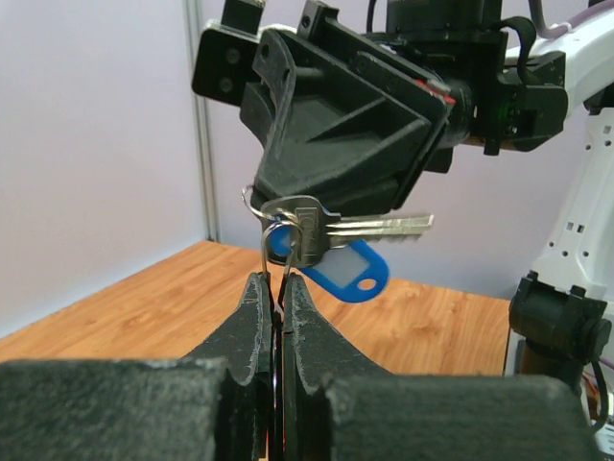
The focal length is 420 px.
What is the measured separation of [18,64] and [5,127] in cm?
10.2

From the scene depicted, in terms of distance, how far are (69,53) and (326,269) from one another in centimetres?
77.4

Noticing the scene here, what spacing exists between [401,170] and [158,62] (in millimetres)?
858

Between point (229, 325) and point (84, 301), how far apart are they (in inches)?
30.69

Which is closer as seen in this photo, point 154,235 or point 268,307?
point 268,307

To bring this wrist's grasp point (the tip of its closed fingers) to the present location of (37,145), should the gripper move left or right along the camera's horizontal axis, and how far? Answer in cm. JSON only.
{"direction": "left", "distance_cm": 44.7}

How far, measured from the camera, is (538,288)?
47.1 centimetres

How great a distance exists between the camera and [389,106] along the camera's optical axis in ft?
0.585

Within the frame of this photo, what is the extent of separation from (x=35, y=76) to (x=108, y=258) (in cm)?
36.0

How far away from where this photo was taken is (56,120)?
2.284ft

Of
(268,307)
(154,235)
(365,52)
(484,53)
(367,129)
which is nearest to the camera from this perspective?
(268,307)

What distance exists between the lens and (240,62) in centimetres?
24.7

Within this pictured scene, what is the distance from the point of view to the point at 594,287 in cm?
43.9

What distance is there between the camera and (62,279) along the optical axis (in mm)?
744

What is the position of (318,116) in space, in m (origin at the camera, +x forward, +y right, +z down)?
(0.179, 0.005, -0.049)

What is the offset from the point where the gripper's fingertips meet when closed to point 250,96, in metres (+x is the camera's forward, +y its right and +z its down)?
(0.072, -0.020, -0.090)

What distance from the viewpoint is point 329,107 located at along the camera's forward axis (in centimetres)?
19.1

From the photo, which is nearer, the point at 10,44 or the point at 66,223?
the point at 10,44

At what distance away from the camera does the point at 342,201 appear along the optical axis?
155 mm

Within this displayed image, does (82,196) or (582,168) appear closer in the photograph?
(582,168)

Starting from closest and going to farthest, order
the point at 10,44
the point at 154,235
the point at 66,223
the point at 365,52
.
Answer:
the point at 365,52, the point at 10,44, the point at 66,223, the point at 154,235

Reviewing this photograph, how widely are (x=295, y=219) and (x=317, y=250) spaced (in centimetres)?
1.3

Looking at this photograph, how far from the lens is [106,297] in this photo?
771mm

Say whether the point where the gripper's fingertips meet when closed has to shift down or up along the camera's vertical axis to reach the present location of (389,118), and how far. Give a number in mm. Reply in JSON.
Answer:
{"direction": "up", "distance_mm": 66}

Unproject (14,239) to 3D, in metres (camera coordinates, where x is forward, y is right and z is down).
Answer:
(0.659, -0.489, 0.015)

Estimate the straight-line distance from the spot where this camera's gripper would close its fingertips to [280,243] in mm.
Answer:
24

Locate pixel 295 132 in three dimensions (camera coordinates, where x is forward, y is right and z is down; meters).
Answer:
(0.163, -0.005, -0.038)
